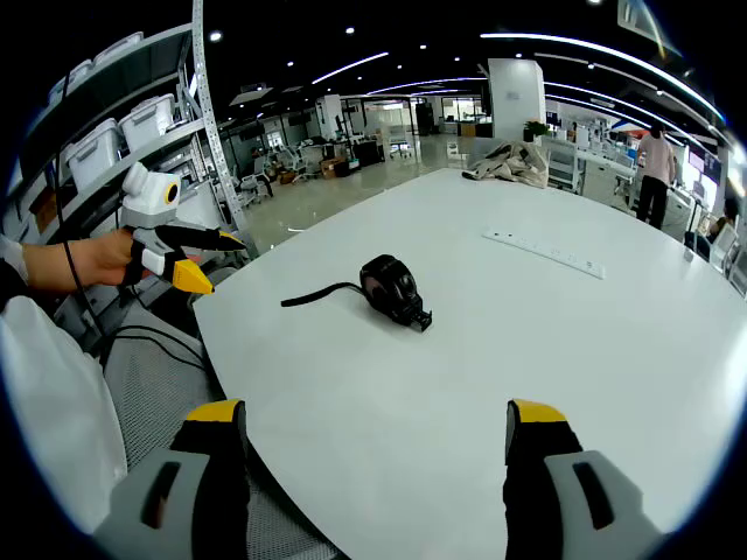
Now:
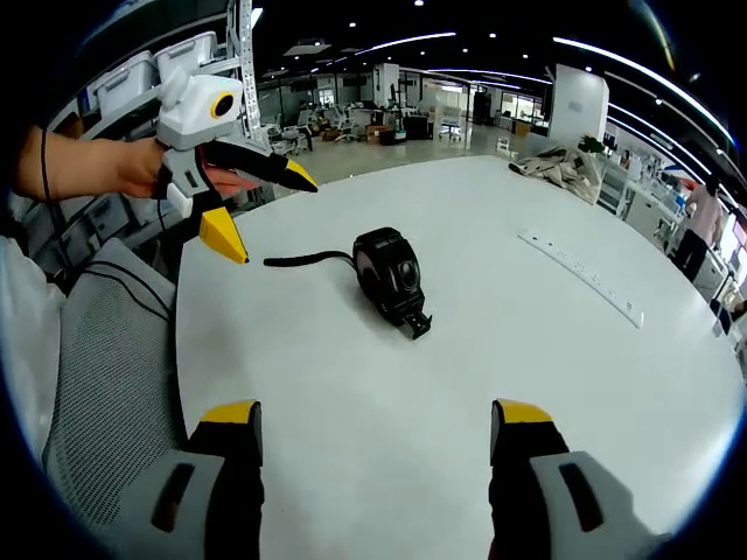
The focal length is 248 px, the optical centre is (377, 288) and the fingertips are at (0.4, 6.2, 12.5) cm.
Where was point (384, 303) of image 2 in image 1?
[394, 310]
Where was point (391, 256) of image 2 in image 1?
[393, 274]
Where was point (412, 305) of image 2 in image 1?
[415, 306]
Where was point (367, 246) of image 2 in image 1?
[372, 272]
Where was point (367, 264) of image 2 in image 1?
[375, 284]
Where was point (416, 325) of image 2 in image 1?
[421, 321]
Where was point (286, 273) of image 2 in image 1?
[304, 309]
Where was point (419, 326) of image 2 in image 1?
[424, 320]
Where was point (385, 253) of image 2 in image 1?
[388, 273]
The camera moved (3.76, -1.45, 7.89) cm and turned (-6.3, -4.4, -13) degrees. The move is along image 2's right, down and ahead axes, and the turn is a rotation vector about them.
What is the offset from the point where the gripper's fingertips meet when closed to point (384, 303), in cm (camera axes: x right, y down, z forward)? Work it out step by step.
Match in image 1: (394, 310)
Lens distortion: small
Without the rotation = (394, 310) rotated by (6.3, 4.4, 13) degrees = (411, 288)
Disparity in x = 411 - 384 = 27 px
Pixels from centre = 411 - 377 = 34 px
Depth = (focal length * move right - pixels from centre * move ahead) / disparity = (248 * 3.76 - 34 * 7.89) / 27 = (932.48 - 268.26) / 27 = 664.22 / 27 = 24.6 cm
Right of the camera = (x - centre x) * depth / focal length = (384 - 377) * 24.6 / 248 = 0.7 cm
Down from the camera = (y - centre y) * depth / focal length = (303 - 288) * 24.6 / 248 = 1.5 cm
Offset = (right, down, depth) - fingertips = (0.7, 1.5, 24.6) - (0.4, 6.2, 12.5) = (0.3, -4.7, 12.1) cm
Between the fingers? no
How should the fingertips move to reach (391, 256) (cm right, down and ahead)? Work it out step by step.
Match in image 1: (393, 274)
Lens distortion: small
Without the rotation = (393, 274) rotated by (6.3, 4.4, 13) degrees = (418, 253)
Disparity in x = 418 - 391 = 27 px
Pixels from centre = 418 - 377 = 41 px
Depth = (focal length * move right - pixels from centre * move ahead) / disparity = (248 * 3.76 - 41 * 7.89) / 27 = (932.48 - 323.49) / 27 = 608.99 / 27 = 22.6 cm
Right of the camera = (x - centre x) * depth / focal length = (391 - 377) * 22.6 / 248 = 1.3 cm
Down from the camera = (y - centre y) * depth / focal length = (256 - 288) * 22.6 / 248 = -2.9 cm
Offset = (right, down, depth) - fingertips = (1.3, -2.9, 22.6) - (0.4, 6.2, 12.5) = (0.9, -9.1, 10.1) cm
Between the fingers? no
